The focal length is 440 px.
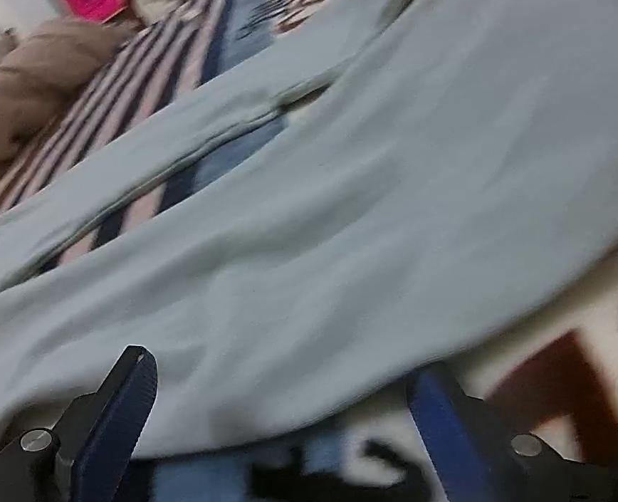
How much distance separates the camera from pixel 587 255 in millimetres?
102

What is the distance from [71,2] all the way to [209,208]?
110.22 inches

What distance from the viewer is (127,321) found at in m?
0.200

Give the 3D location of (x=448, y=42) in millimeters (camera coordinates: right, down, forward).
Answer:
(56, -81, 152)

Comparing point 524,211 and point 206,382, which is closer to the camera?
point 524,211

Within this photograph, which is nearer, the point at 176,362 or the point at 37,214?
the point at 176,362

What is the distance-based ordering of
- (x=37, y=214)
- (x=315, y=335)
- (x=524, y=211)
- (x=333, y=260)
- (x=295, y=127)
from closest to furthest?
(x=524, y=211), (x=315, y=335), (x=333, y=260), (x=295, y=127), (x=37, y=214)

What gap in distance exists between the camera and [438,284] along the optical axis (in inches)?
5.05

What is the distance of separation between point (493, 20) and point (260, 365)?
0.488 feet

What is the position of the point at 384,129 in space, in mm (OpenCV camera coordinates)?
(31, -49, 172)

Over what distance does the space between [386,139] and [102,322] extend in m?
0.164

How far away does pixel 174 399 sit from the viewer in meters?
0.152

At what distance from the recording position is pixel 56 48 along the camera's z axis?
80.0 centimetres

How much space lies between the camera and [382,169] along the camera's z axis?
0.549 ft

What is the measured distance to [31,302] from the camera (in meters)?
0.249

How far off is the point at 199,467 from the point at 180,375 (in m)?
0.039

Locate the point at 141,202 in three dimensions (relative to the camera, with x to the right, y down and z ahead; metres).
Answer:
(-0.118, -0.034, 0.293)

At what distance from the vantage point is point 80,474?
6.3cm

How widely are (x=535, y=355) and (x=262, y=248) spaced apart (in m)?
0.117

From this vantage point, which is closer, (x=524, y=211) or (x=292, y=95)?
(x=524, y=211)

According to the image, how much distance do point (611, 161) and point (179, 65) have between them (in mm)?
566

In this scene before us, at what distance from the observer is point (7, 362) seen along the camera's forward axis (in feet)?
0.727

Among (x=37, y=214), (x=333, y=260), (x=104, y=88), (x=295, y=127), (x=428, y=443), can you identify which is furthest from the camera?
(x=104, y=88)
